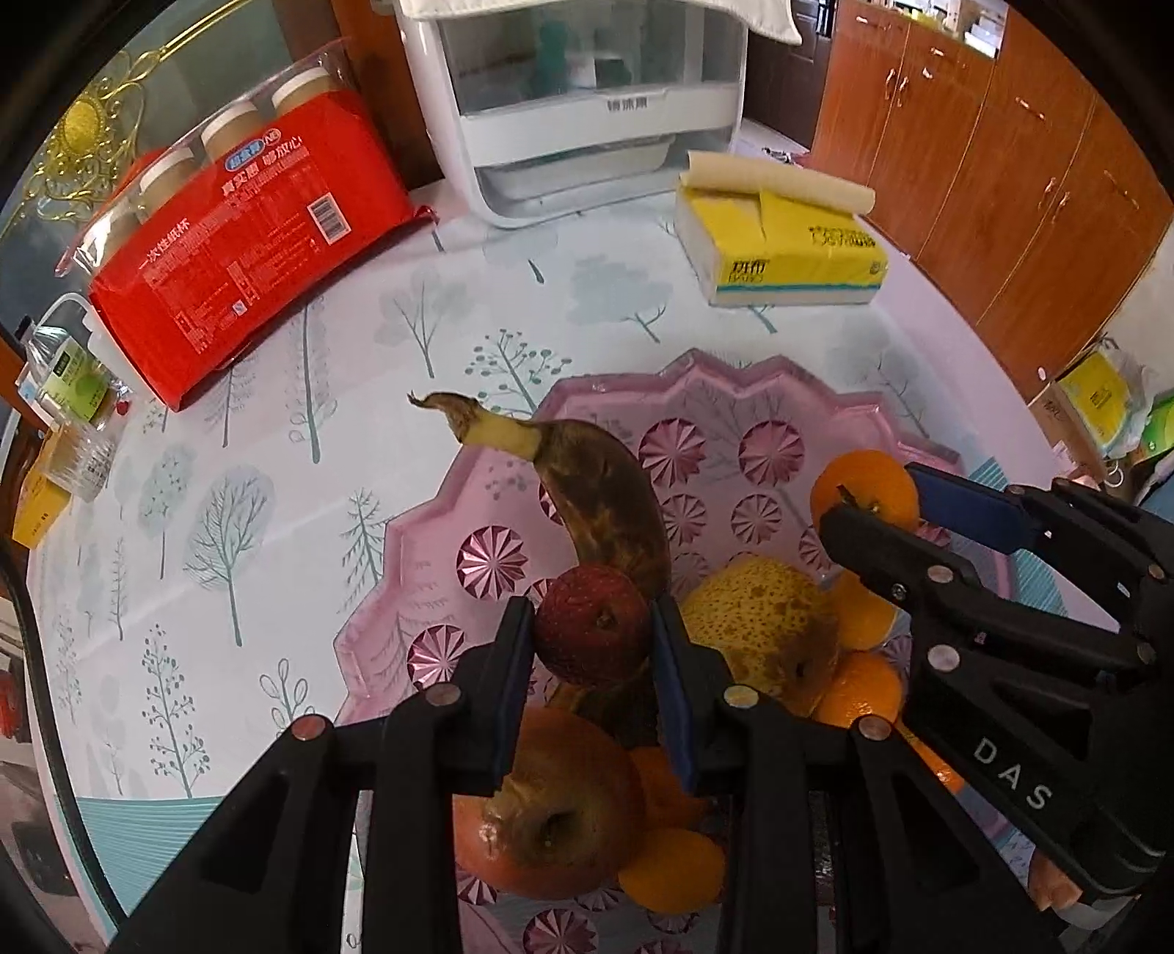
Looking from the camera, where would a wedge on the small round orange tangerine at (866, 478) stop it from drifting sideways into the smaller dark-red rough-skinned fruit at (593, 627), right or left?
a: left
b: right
a
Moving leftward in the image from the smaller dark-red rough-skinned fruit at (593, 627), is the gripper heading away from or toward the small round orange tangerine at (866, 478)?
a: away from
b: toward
a
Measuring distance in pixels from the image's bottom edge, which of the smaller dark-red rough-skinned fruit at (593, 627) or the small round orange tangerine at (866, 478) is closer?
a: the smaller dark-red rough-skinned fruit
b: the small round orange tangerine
a
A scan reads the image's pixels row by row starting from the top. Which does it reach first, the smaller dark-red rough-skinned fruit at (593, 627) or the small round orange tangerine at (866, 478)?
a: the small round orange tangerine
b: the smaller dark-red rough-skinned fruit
a
